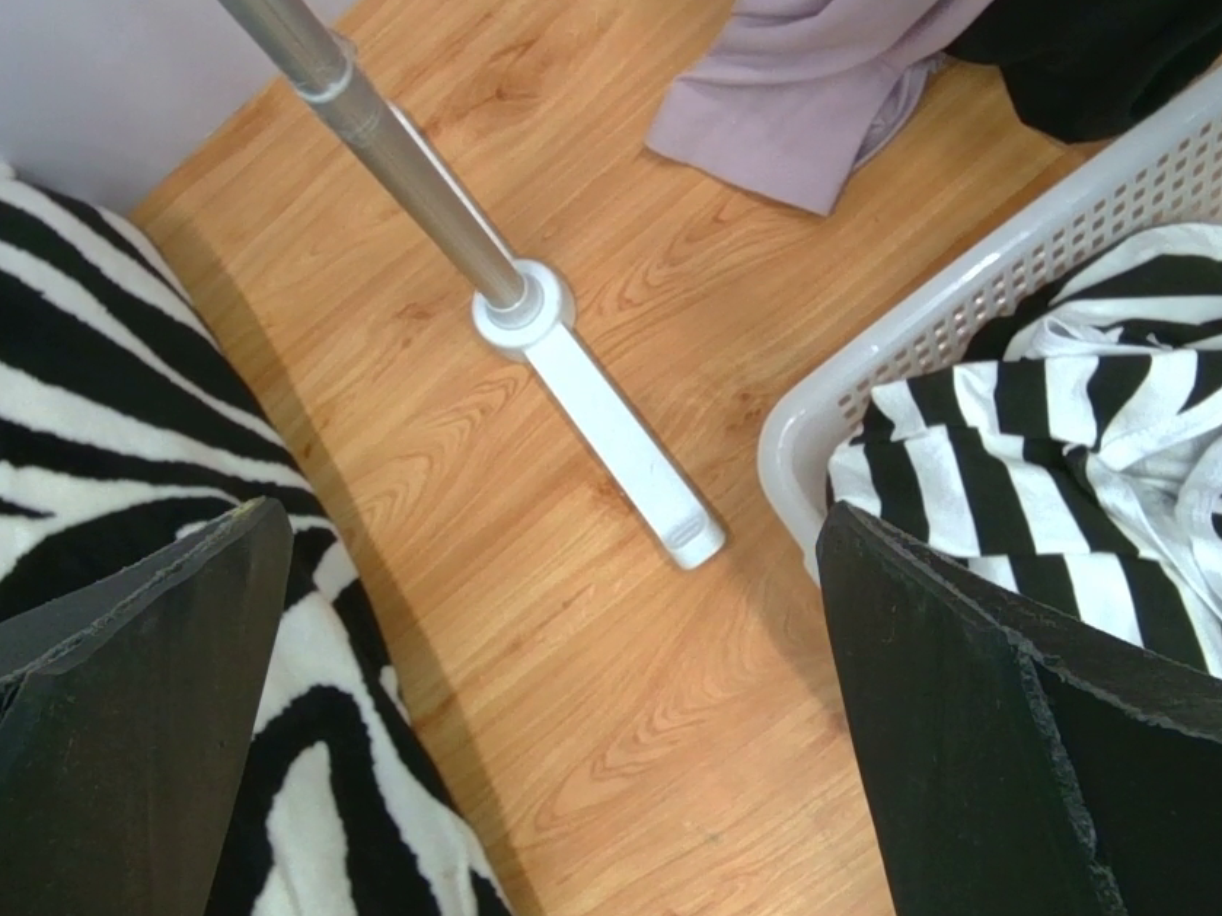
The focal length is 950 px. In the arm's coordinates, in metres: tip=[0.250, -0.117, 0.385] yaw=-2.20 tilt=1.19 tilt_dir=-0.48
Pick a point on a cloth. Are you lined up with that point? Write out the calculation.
Cloth: pixel (1181, 456)
Going straight down, the gripper lands at: (811, 639)
Gap right in the image ≈ 0.156 m
Gap up in the image ≈ 0.063 m
Image right, in the arm's axes = (cos(yaw), sin(yaw)) = (cos(-2.20), sin(-2.20)) = (-0.589, -0.808)
Image up, in the arm's axes = (-sin(yaw), cos(yaw)) = (0.808, -0.589)
Move = gap right × image right + gap up × image up = 0.156 × (-0.589, -0.808) + 0.063 × (0.808, -0.589) = (-0.041, -0.163) m
Goal = tip + move = (0.250, -0.117) + (-0.041, -0.163) = (0.209, -0.280) m
Distance to move = √((-0.041)² + (-0.163)²) = 0.168 m
Lined up (within 0.02 m)? 0.168 ≥ 0.02, so no
